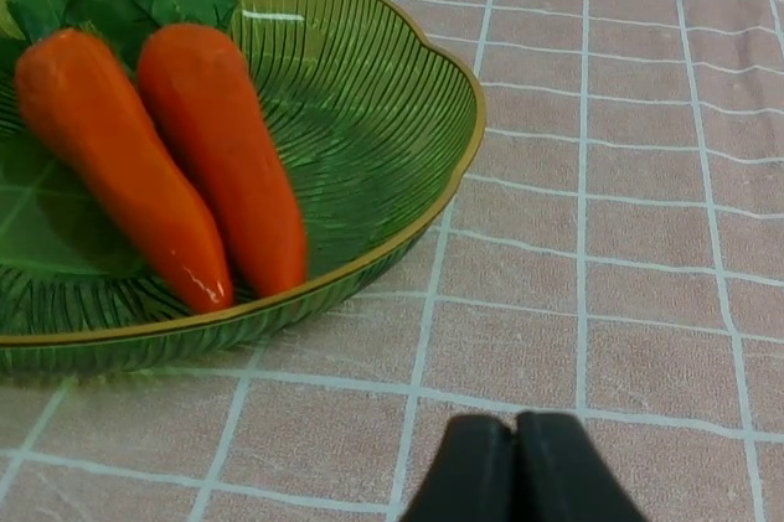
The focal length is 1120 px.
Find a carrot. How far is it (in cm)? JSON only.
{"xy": [80, 102], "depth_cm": 36.9}
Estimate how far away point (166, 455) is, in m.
0.301
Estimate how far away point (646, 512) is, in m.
0.298
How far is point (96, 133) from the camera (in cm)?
36.1
